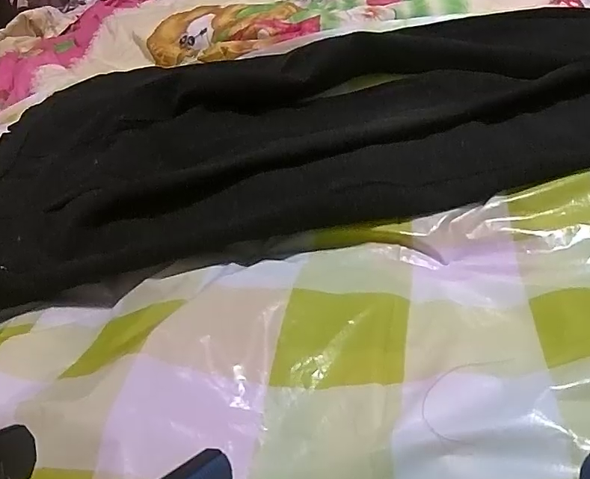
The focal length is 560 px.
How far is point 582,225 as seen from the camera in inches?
10.36

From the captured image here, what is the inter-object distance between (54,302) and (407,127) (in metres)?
0.251

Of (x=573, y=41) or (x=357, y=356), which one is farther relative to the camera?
(x=573, y=41)

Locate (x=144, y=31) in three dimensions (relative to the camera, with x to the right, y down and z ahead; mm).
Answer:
(-268, -361, 891)

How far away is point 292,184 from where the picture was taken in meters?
0.332

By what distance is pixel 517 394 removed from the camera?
0.567ft

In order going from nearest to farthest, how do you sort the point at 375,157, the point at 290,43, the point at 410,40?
the point at 375,157 < the point at 410,40 < the point at 290,43

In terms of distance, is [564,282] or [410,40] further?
[410,40]

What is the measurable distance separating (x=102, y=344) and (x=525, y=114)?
1.038 feet

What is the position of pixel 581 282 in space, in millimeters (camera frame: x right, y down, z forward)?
(128, 17, 227)

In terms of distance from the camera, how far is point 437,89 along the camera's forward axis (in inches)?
15.97

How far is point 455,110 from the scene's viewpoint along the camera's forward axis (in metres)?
0.371

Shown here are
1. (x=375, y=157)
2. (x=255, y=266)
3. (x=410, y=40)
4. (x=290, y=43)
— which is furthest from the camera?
(x=290, y=43)

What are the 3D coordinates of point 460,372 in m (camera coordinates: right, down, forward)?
(0.061, 0.049, 0.195)

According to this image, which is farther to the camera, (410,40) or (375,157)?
(410,40)

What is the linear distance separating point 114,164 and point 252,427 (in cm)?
29.0

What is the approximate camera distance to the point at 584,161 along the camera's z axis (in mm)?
301

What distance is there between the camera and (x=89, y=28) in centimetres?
111.1

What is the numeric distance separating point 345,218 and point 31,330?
19.2cm

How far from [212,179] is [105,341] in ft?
0.435

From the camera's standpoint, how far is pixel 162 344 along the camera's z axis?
228mm

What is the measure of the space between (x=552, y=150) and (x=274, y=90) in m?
0.239

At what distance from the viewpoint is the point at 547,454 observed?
14.5 cm
